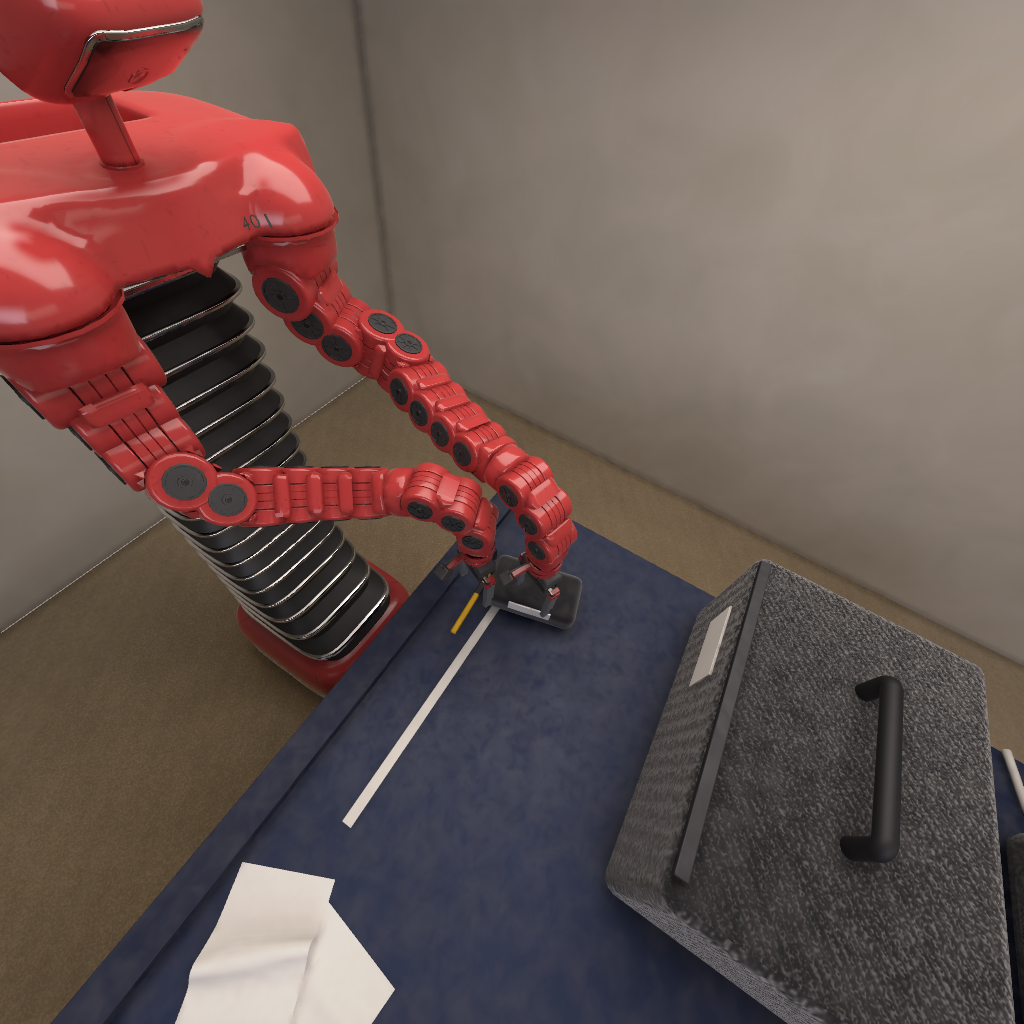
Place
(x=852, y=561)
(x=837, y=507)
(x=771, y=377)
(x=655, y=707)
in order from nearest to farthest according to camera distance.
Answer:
(x=655, y=707) → (x=771, y=377) → (x=837, y=507) → (x=852, y=561)

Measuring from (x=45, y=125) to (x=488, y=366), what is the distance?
1918mm

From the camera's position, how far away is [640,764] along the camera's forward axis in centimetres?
90.7

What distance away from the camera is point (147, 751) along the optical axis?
143.9cm

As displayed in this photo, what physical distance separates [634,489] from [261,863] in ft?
6.742

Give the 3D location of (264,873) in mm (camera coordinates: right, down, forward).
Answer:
(-417, 608, 746)

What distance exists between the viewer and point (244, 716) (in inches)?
60.16

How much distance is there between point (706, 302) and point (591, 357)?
55.0cm

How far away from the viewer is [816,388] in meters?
1.671

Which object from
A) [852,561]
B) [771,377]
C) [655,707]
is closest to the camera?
[655,707]

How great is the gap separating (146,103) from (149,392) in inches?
17.46

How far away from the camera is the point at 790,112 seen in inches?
48.78

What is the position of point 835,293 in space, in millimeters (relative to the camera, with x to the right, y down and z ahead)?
(1061, -717, 1453)

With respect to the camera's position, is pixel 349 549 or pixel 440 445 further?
pixel 349 549

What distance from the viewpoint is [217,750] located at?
1.462m

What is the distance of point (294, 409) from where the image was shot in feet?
7.507

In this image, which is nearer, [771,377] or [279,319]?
[771,377]

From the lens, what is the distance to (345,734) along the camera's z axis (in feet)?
2.887

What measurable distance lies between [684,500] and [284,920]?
219.3 centimetres

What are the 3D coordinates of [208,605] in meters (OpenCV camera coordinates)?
(-1.192, 0.367, 1.739)

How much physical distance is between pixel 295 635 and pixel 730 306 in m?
1.888

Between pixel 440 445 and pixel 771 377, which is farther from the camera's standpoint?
pixel 771 377

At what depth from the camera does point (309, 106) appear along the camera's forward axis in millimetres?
1647
